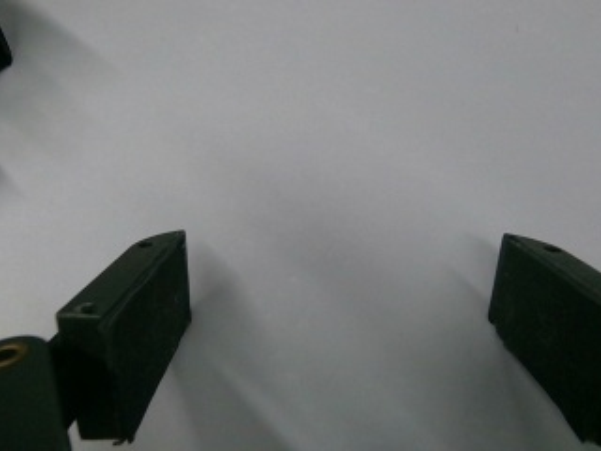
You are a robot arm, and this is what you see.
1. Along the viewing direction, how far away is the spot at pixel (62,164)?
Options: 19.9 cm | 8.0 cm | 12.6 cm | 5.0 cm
12.6 cm
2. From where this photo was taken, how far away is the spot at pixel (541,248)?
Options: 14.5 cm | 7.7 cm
7.7 cm
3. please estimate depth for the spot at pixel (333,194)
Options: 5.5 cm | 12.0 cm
12.0 cm
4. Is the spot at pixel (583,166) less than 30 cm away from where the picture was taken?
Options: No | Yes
Yes
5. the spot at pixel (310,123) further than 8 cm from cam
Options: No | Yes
Yes
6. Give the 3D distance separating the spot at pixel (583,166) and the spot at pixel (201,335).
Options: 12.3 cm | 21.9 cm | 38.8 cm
12.3 cm
